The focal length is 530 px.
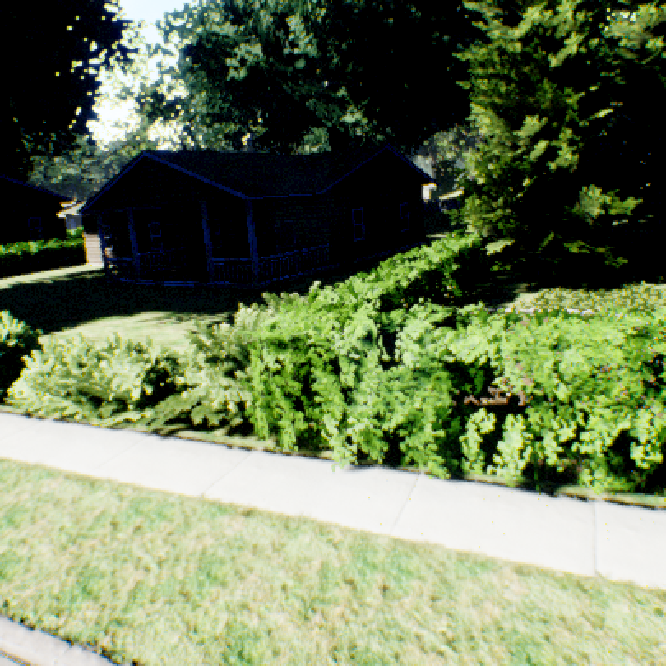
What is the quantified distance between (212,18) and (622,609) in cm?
3674

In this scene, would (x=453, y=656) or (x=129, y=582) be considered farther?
(x=129, y=582)

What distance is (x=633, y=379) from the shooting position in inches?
196

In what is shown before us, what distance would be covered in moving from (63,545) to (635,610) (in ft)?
16.7

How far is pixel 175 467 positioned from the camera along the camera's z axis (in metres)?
6.86

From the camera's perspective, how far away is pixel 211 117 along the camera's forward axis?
41.1 metres

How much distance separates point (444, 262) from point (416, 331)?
640 centimetres

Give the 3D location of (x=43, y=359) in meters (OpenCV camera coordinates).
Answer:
(-5.03, 0.39, 9.36)

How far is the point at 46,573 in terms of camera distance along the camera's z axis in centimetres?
513

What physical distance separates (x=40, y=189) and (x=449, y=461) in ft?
136

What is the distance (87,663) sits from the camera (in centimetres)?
413

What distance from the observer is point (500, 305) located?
14435mm

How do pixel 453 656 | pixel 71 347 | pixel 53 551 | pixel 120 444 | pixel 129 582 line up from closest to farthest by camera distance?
1. pixel 453 656
2. pixel 129 582
3. pixel 53 551
4. pixel 120 444
5. pixel 71 347

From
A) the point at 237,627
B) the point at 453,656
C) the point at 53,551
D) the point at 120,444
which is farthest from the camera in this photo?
the point at 120,444

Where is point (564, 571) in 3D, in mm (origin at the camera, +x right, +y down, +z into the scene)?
(1906, 1916, 4538)

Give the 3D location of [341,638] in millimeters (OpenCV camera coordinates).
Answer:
(64, 2186, 4113)

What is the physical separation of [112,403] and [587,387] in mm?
7010

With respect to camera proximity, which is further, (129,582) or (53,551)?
(53,551)

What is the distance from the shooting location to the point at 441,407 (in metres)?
5.79

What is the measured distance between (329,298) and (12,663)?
18.8 ft

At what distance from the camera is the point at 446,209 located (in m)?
51.3

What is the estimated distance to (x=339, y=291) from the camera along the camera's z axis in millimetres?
8357
